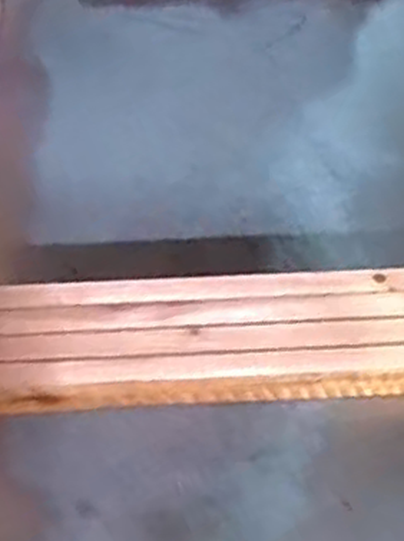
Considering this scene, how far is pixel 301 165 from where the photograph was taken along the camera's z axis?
691 mm

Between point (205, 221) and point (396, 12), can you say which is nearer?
point (205, 221)

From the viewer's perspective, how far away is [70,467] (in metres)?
0.58

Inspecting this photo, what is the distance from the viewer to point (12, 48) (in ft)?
2.43

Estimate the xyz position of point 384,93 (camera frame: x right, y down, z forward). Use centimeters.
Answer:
(16.1, -15.6, 72.2)

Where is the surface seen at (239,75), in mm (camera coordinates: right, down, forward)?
(34, -174, 732)

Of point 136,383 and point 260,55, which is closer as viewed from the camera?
point 136,383

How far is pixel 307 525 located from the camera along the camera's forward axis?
568 millimetres

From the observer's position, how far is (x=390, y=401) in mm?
601

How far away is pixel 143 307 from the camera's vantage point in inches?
22.53

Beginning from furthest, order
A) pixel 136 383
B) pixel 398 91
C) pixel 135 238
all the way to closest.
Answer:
pixel 398 91
pixel 135 238
pixel 136 383

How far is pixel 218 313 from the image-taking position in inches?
22.39

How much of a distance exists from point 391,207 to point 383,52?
0.16 metres

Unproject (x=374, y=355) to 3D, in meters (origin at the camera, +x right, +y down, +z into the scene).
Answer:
(0.115, 0.056, 0.561)

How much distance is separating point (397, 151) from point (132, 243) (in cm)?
23.7

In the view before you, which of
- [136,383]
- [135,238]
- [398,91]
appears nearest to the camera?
[136,383]

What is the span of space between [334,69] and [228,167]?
0.14m

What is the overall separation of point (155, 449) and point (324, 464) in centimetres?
11.6

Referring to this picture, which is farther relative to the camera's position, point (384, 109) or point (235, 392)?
point (384, 109)

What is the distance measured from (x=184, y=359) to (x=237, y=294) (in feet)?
0.19

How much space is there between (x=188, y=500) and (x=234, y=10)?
448 millimetres

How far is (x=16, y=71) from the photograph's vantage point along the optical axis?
73.6 centimetres

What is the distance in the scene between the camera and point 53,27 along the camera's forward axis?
75.5 centimetres
